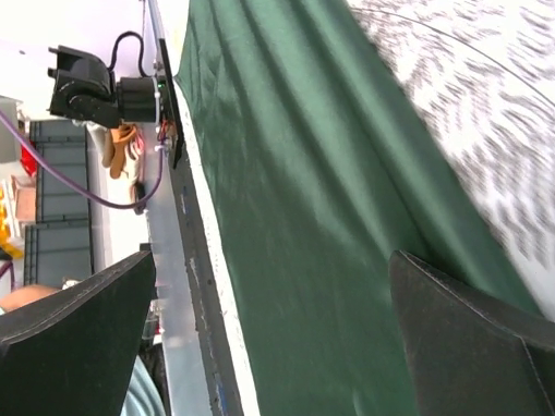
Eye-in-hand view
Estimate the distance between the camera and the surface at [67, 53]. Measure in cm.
52.9 cm

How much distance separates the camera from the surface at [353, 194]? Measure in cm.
17.7 cm

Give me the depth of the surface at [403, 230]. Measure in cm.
14.9 cm

